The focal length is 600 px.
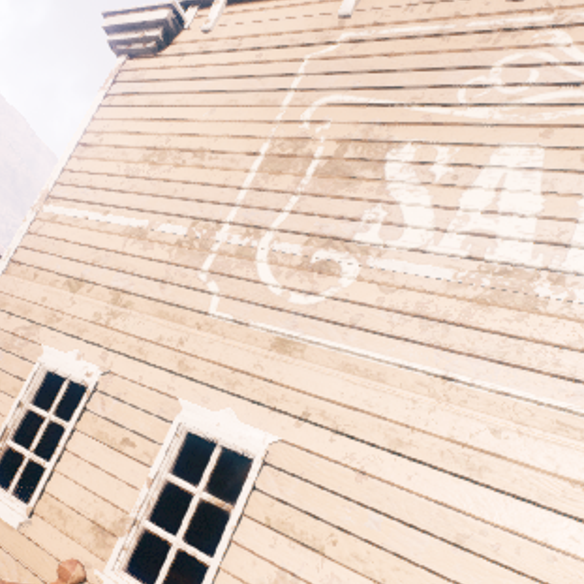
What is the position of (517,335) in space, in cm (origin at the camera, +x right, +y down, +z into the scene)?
(153, 31, 463)

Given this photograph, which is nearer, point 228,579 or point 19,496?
point 228,579

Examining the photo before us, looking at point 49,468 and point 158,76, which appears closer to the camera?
point 49,468

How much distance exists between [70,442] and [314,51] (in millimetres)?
4929

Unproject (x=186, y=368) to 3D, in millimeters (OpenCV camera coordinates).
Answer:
(-997, 714, 5460)

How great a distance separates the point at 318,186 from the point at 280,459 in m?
2.62

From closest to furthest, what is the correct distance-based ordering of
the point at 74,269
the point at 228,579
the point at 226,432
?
the point at 228,579
the point at 226,432
the point at 74,269

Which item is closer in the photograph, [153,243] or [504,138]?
[504,138]

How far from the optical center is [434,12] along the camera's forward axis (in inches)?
254

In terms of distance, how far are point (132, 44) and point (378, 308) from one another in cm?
559

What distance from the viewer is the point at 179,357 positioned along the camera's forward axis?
18.2 feet

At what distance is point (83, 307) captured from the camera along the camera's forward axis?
631 centimetres

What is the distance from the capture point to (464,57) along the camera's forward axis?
6045 mm

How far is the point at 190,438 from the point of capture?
11.5 meters

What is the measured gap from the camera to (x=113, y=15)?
8355 millimetres

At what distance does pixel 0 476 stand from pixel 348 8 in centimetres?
642

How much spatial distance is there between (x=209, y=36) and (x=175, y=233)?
3035 millimetres

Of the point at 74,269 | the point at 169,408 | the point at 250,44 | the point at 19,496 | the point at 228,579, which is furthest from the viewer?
the point at 250,44

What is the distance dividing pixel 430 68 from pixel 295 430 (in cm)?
369

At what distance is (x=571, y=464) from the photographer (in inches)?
163

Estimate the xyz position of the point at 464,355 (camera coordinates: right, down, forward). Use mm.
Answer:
(1201, 470, 4697)

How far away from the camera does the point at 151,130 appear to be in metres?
7.32

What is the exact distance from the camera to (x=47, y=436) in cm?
934
